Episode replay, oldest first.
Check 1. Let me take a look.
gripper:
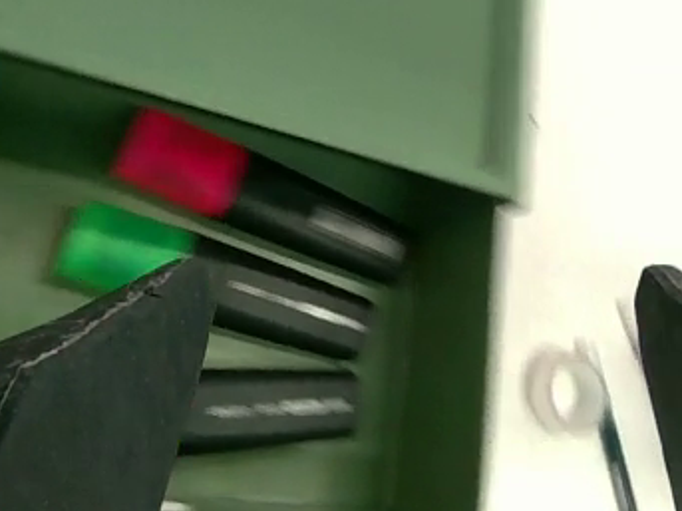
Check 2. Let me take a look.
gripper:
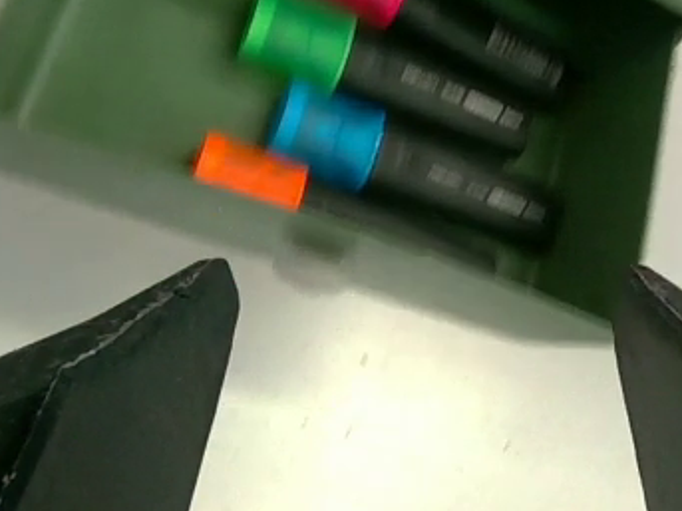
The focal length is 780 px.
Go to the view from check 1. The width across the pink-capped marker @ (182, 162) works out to 26 millimetres.
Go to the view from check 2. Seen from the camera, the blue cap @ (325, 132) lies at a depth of 247 millimetres.
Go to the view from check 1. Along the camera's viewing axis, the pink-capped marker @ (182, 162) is 254 millimetres out.
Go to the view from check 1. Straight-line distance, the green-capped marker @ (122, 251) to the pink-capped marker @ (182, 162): 34 millimetres.
